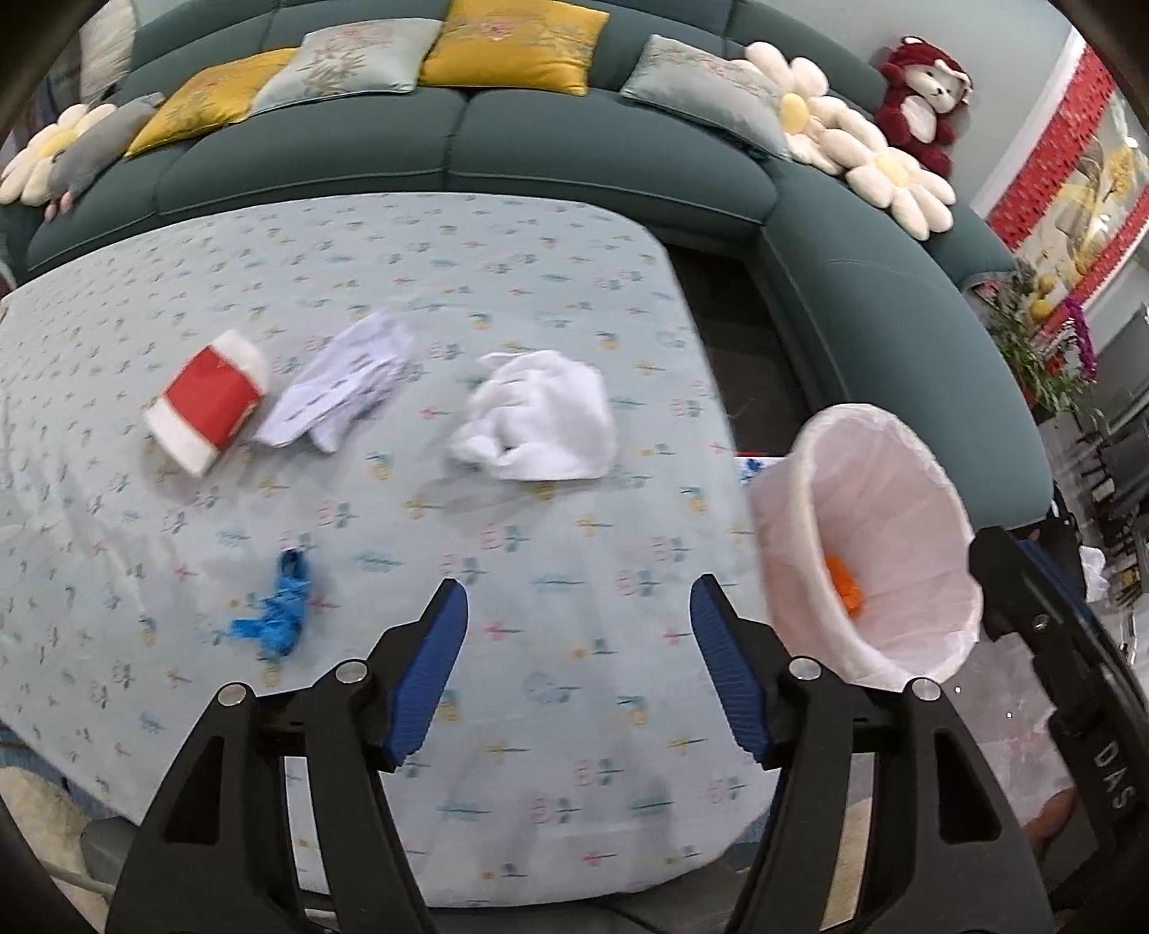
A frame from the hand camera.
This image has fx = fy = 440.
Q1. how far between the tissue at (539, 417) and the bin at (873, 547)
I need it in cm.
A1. ~40 cm.

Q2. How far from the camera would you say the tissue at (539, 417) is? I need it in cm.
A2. ~25 cm.

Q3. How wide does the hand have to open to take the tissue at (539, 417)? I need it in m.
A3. ~0.09 m.

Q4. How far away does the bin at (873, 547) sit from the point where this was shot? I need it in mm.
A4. ~404 mm.

